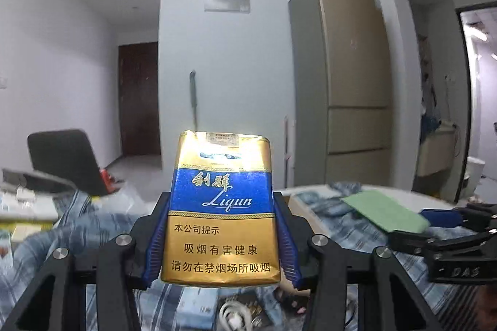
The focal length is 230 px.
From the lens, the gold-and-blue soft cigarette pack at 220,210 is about 10.0 cm away.
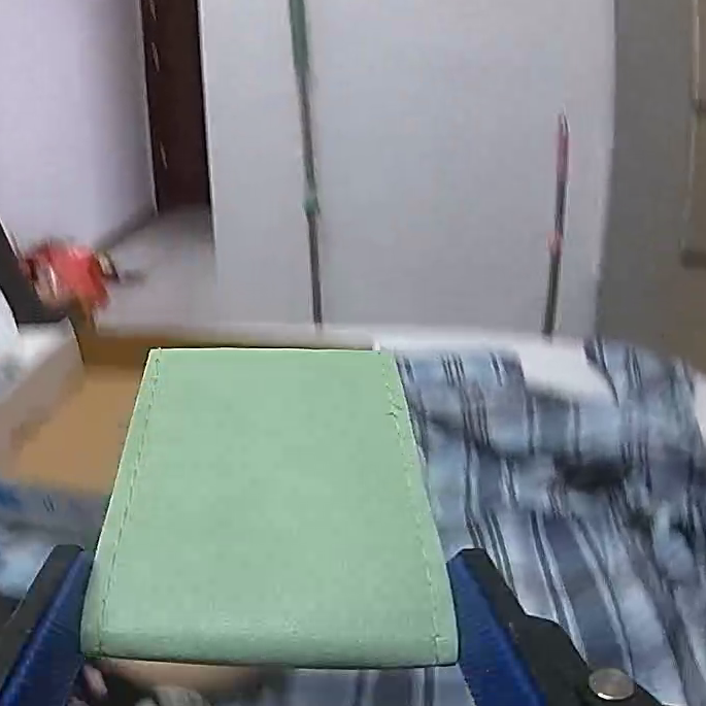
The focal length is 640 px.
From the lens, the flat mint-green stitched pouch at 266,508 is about 12.9 cm away.
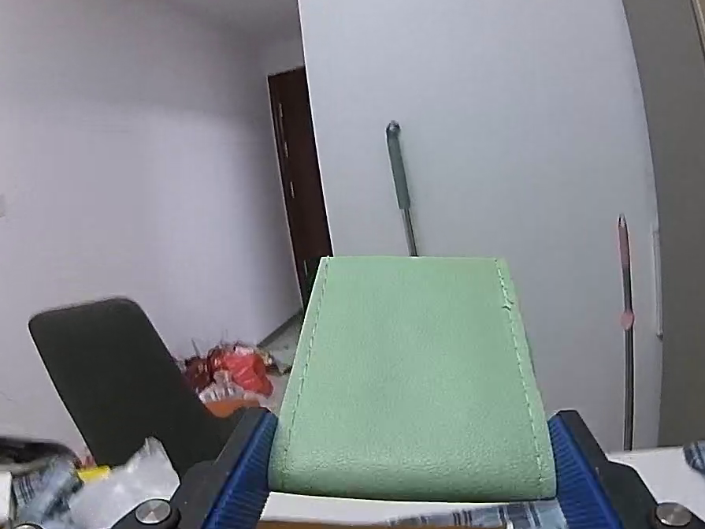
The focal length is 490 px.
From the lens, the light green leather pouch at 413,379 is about 12.9 cm away.
